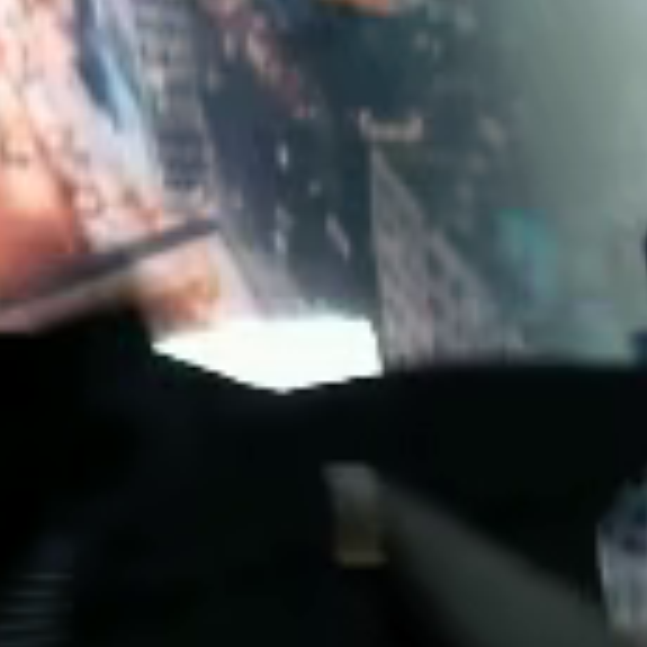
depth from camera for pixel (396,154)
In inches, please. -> 25.9
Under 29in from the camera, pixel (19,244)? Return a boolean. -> true
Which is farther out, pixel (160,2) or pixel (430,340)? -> pixel (430,340)
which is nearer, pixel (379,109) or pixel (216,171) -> pixel (216,171)
